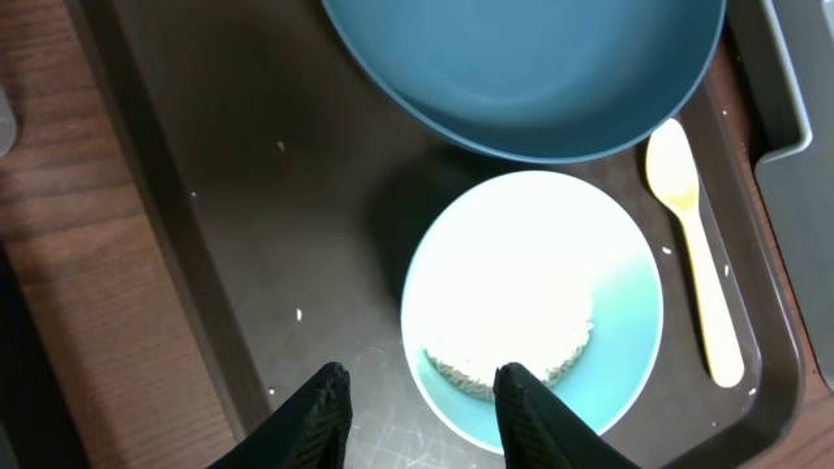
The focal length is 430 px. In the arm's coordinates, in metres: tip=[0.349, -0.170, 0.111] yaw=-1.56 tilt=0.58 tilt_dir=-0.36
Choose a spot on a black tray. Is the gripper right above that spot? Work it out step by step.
Black tray: pixel (296, 181)
Spot straight below the gripper: (363, 320)
Gap right in the image ≈ -0.034 m
Gap up in the image ≈ 0.066 m
Image right, in the arm's axes = (cos(yaw), sin(yaw)) = (cos(-1.56), sin(-1.56)) = (0.011, -1.000)
Image up, in the arm's axes = (-sin(yaw), cos(yaw)) = (1.000, 0.011)
Move = gap right · image right + gap up · image up = -0.034 · (0.011, -1.000) + 0.066 · (1.000, 0.011) = (0.066, 0.035) m
New position = tip + move = (0.349, -0.170) + (0.066, 0.035) = (0.415, -0.135) m
Distance to move = √(0.066² + 0.035²) = 0.075 m
Lined up (within 0.02 m)? 0.075 ≥ 0.02, so no
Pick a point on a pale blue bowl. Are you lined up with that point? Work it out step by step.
Pale blue bowl: pixel (587, 222)
Spot straight below the gripper: (363, 320)
Gap right in the image ≈ 0.098 m
Gap up in the image ≈ 0.048 m
Image right, in the arm's axes = (cos(yaw), sin(yaw)) = (cos(-1.56), sin(-1.56)) = (0.011, -1.000)
Image up, in the arm's axes = (-sin(yaw), cos(yaw)) = (1.000, 0.011)
Move = gap right · image right + gap up · image up = 0.098 · (0.011, -1.000) + 0.048 · (1.000, 0.011) = (0.049, -0.097) m
New position = tip + move = (0.349, -0.170) + (0.049, -0.097) = (0.398, -0.267) m
Distance to move = √(0.049² + (-0.097)²) = 0.109 m
Lined up (within 0.02 m)? 0.109 ≥ 0.02, so no
